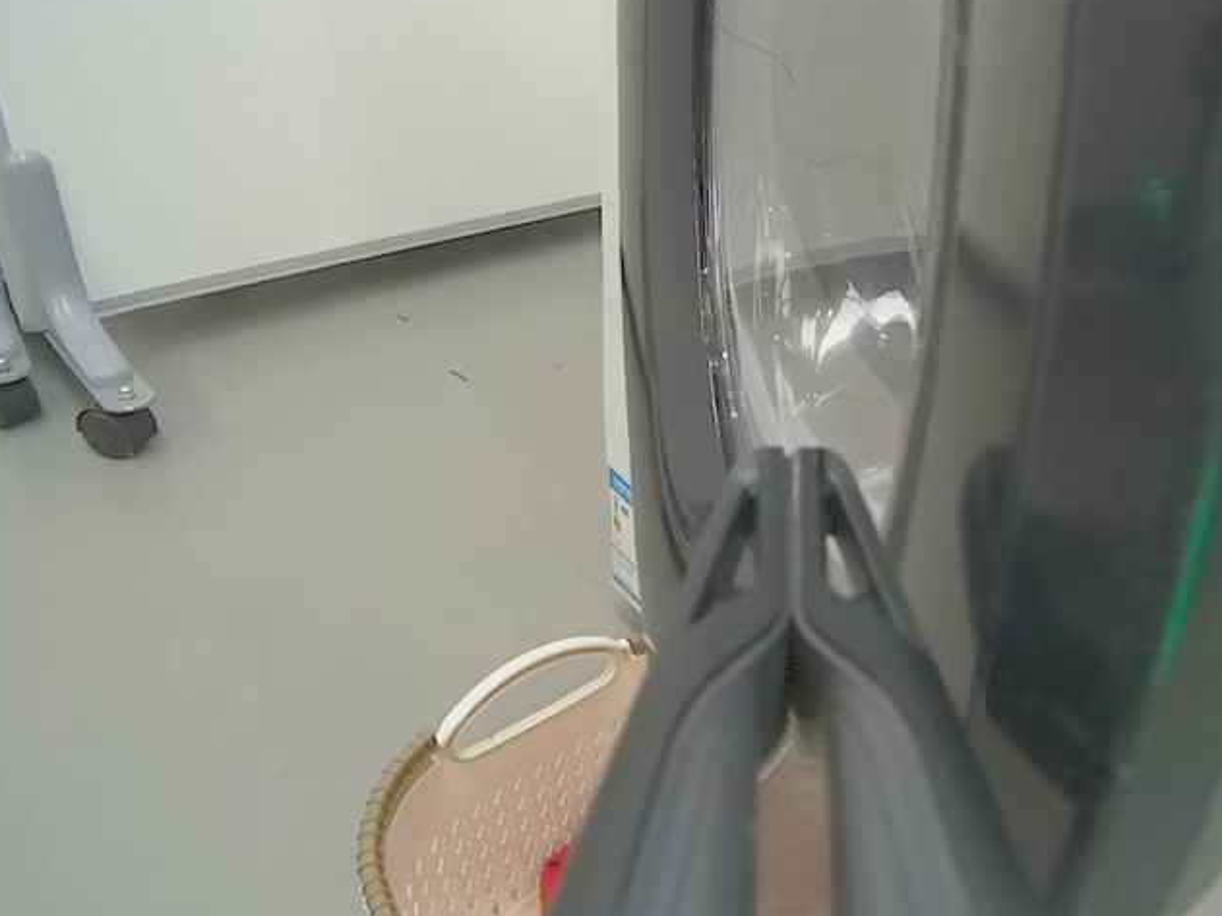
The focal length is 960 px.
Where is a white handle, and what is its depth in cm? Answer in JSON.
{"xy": [585, 645], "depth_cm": 49.6}
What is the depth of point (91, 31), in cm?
90.9
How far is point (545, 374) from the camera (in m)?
1.027
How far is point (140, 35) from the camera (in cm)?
93.9
